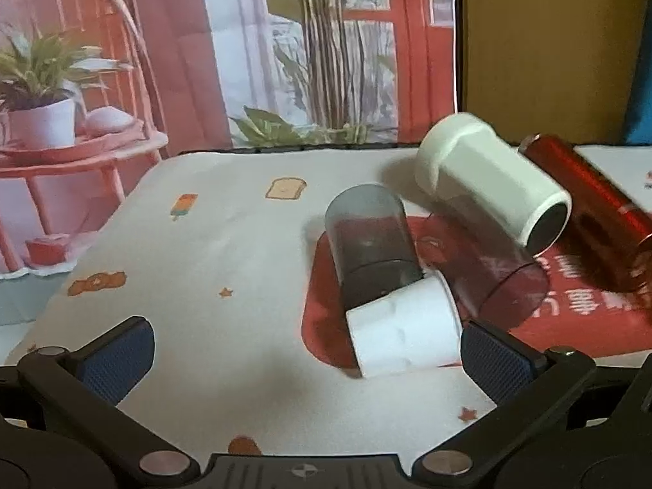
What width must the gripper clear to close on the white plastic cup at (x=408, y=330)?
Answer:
Looks like 6.7 cm.
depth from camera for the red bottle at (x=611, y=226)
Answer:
Looks like 33.3 cm.
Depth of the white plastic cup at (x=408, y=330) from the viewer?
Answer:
28.0 cm from the camera.
